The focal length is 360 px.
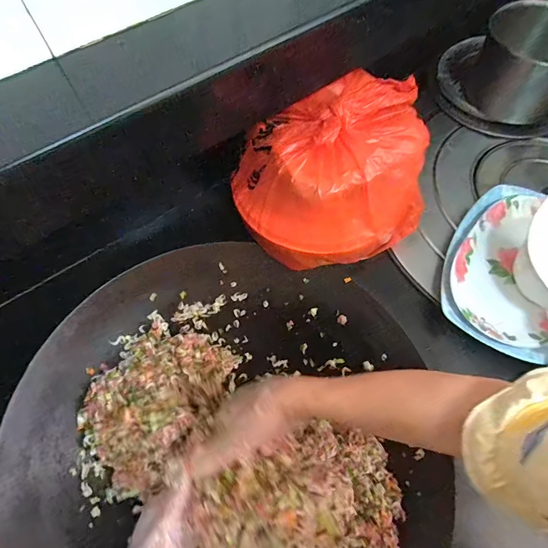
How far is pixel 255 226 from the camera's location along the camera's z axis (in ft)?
1.67

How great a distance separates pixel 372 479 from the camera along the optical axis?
0.46m

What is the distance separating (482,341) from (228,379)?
38.2 cm

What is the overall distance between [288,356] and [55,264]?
0.39 m

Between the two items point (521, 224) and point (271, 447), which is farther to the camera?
point (521, 224)

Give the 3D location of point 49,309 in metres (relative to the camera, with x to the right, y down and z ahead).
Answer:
(-0.349, 0.055, 0.564)

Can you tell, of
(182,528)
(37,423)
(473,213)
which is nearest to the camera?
(182,528)

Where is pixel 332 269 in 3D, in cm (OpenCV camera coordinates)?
(8.8, -0.7, 54.5)

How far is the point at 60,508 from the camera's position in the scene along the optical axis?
0.46m

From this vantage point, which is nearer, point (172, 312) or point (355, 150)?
point (355, 150)

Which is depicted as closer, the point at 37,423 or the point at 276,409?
the point at 276,409

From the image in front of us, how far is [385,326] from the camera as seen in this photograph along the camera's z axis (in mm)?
517

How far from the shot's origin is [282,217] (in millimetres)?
489

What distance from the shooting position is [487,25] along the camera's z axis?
603 mm

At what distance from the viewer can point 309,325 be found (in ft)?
1.90

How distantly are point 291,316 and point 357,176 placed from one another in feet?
0.83

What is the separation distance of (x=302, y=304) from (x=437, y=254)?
0.714 feet

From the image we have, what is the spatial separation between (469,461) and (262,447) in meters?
0.21

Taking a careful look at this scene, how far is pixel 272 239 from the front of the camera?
0.51 meters

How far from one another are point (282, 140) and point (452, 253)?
0.946ft

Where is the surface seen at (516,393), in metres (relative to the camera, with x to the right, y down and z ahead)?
(0.197, 0.097, 0.295)

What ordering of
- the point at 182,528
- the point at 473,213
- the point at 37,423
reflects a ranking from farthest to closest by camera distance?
1. the point at 473,213
2. the point at 37,423
3. the point at 182,528

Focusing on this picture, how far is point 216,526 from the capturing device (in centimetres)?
39.2
